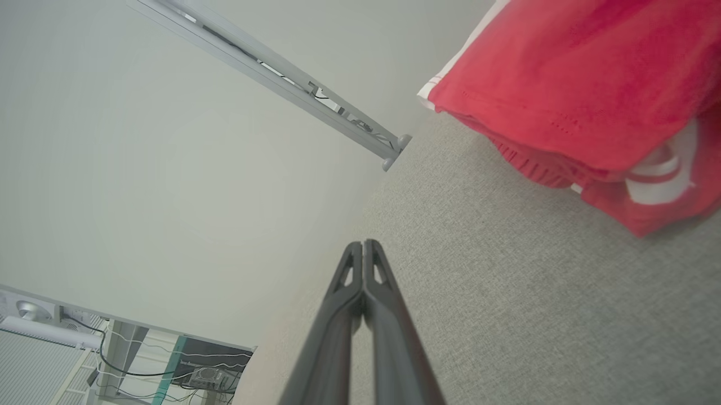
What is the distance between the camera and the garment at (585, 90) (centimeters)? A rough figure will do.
The garment at (585, 90) has a depth from the camera of 12 centimeters.
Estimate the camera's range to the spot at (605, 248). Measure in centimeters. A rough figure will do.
The range from the camera to the spot at (605, 248) is 14 centimeters.
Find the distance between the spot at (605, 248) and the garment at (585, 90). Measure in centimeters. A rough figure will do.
Measured point to point, the spot at (605, 248) and the garment at (585, 90) are 8 centimeters apart.
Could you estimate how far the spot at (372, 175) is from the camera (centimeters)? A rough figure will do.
The spot at (372, 175) has a depth from the camera of 77 centimeters.
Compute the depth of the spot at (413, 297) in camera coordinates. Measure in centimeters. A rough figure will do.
The z-distance from the camera to the spot at (413, 297) is 23 centimeters.
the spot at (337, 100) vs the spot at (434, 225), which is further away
Of the spot at (337, 100) and the spot at (434, 225), the one with the larger depth is the spot at (337, 100).
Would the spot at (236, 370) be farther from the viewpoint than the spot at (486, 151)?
Yes.
